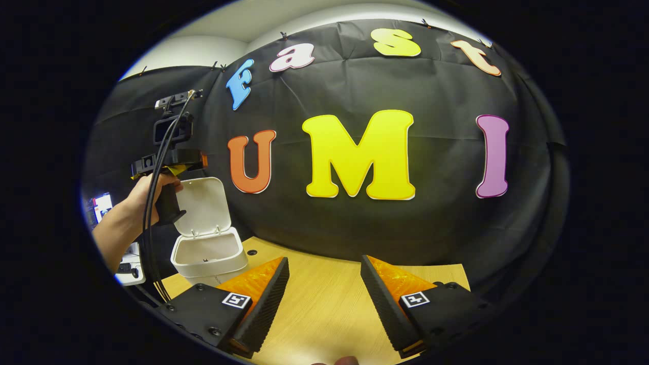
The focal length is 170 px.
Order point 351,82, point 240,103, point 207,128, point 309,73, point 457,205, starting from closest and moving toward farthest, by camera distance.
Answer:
point 457,205
point 351,82
point 309,73
point 240,103
point 207,128

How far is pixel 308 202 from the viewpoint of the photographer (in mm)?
587

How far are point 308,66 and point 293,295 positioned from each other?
981 millimetres

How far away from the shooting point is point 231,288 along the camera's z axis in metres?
0.075

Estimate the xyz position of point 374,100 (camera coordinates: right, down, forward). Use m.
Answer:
(0.153, -0.290, 0.435)

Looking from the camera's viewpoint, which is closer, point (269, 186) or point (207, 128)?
point (269, 186)

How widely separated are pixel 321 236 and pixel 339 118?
489 mm

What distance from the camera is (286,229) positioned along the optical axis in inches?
25.92

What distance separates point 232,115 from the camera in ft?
2.266

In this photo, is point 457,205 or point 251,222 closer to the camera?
point 457,205

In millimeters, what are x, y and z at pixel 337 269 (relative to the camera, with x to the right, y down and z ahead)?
(53, 400, 575)

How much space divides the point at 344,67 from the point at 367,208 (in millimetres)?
579

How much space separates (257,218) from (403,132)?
0.712 meters

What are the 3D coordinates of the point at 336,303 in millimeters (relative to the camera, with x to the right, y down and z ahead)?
(39, 442, 390)

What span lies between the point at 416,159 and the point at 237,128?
0.778 m

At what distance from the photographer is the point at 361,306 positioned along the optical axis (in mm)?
366

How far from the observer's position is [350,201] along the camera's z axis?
51.9cm

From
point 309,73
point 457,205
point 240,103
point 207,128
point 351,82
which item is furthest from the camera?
point 207,128

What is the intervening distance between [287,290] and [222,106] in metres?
1.084

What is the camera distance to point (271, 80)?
0.580 metres

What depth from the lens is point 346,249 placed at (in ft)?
1.936

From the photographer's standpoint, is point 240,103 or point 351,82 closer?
point 351,82

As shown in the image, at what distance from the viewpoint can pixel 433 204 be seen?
41.2 centimetres
